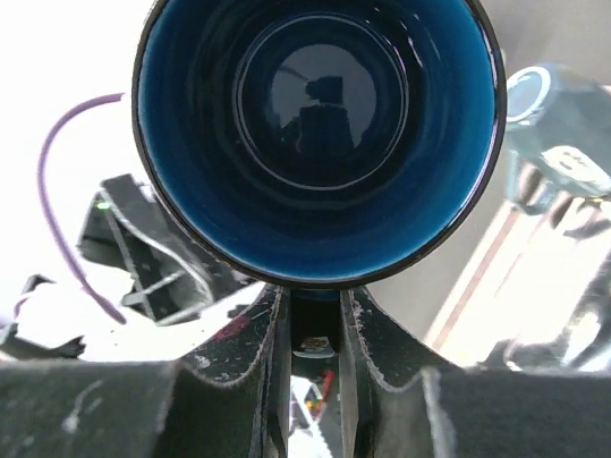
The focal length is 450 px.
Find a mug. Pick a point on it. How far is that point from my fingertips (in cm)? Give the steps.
Where the fingertips would meet: pixel (319, 276), depth ~ 14.9 cm
Mug: pixel (320, 78), depth ~ 14.9 cm
Forward = object depth - fingertip depth = 14.9 - 14.9 = 0.0 cm
Right of the fingertips ~ 0.0 cm
Down from the fingertips ~ -6.6 cm
Straight-line distance = sqrt(forward**2 + right**2 + down**2) = sqrt(0.0**2 + 0.0**2 + (-6.6)**2) = 6.6 cm
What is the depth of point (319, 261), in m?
0.129
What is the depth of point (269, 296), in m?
0.113
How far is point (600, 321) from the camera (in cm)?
34.5
